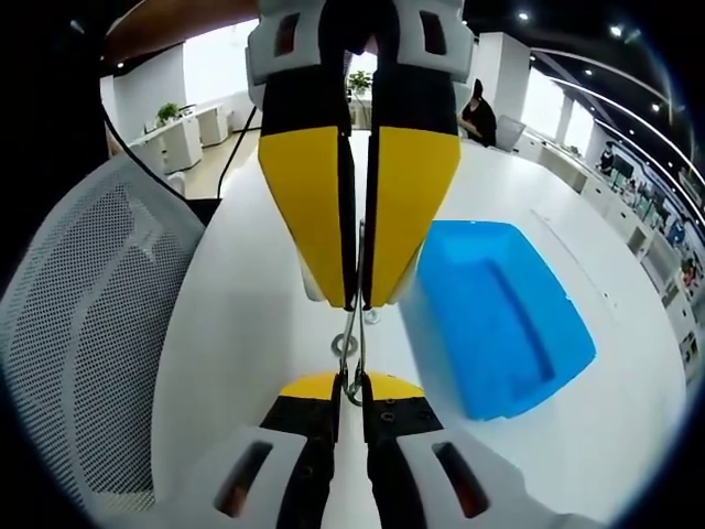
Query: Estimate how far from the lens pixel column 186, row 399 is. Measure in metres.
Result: It's 0.121 metres away.
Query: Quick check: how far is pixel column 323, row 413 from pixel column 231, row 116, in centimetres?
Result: approx 471.3 centimetres
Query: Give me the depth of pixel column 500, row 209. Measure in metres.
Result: It's about 0.341 metres away.
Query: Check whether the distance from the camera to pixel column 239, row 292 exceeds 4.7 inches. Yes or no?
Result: Yes
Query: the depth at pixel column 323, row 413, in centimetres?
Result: Roughly 7.0 centimetres.
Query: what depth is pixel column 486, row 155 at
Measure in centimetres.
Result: Approximately 60.3 centimetres.
